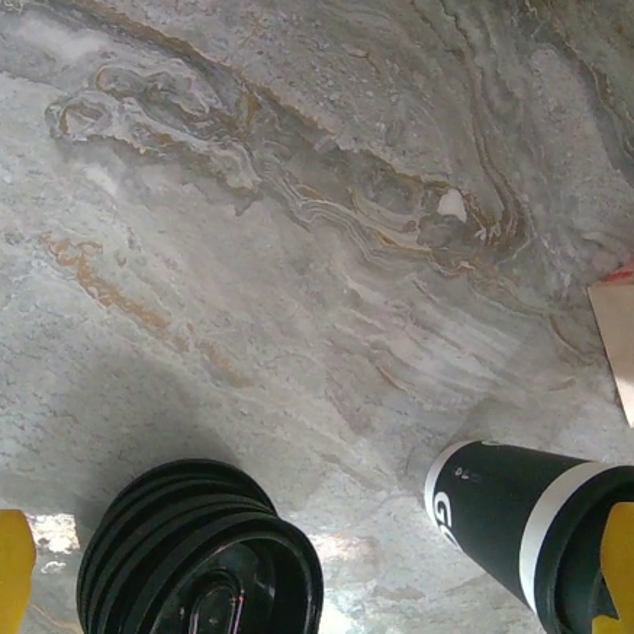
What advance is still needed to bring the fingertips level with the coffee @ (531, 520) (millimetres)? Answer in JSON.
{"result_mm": 125}
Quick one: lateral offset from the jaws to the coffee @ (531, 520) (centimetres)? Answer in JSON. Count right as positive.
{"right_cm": 9.9}
